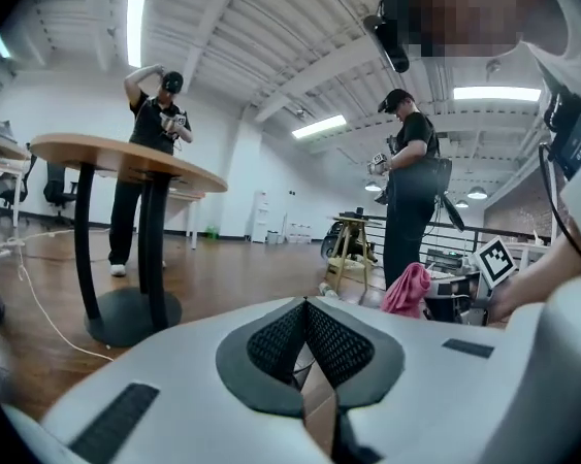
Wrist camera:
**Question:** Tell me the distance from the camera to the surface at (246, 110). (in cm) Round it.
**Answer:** The camera is 279 centimeters from the surface at (246, 110).

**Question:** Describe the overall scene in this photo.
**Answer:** This is a wide-angle view of a large indoor room with white walls, a brown floor and a white ceiling with exposed beams and bright lights. Two people in dark clothes and caps stand in the room, and part of another person is visible close up on the right. A pale gripper with dark, textured fingers fills the bottom of the view.

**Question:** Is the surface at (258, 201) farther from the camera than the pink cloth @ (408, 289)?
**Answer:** yes

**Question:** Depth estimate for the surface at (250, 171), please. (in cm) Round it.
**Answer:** 324 centimeters, roughly.

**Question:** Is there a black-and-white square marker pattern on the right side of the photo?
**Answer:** Yes, a square marker with a black-and-white pattern is visible on the right.

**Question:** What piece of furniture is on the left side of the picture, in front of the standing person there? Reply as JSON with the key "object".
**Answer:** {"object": "round wooden-topped table"}

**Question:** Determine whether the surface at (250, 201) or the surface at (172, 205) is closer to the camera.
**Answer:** It looks like the surface at (172, 205) is nearer.

